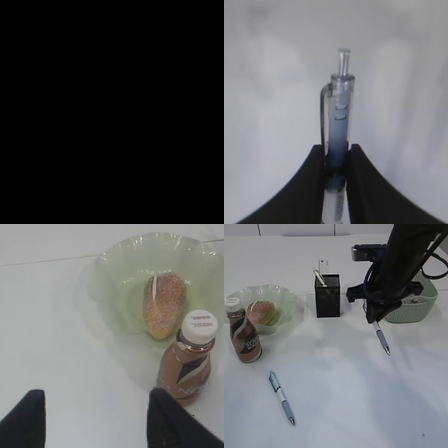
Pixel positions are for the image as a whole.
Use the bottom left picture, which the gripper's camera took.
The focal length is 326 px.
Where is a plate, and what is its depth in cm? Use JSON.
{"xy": [130, 270], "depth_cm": 55.6}
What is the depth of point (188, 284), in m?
0.542
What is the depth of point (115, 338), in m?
0.502
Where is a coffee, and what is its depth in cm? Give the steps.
Location: (189, 357)
Edges: (171, 344), (211, 367)
Size in pixels = √((211 - 171)² + (367 - 344)²) = 46 px
Real size ≈ 5.2 cm
Depth = focal length × real size / size in pixels = 326 × 5.2 / 46 = 36.9 cm
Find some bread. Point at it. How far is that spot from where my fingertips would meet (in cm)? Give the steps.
Where the fingertips would meet: pixel (96, 412), depth ≈ 12.0 cm
Bread: pixel (163, 304), depth ≈ 46.0 cm
Ahead = object depth - fingertip depth = 46.0 - 12.0 = 34.0 cm
Right of the fingertips ≈ 10.1 cm
Down from the fingertips ≈ -6.3 cm
Straight-line distance = √(ahead² + right² + down²) = √(34.0² + 10.1² + (-6.3)²) = 36.0 cm
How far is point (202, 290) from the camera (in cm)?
52.3
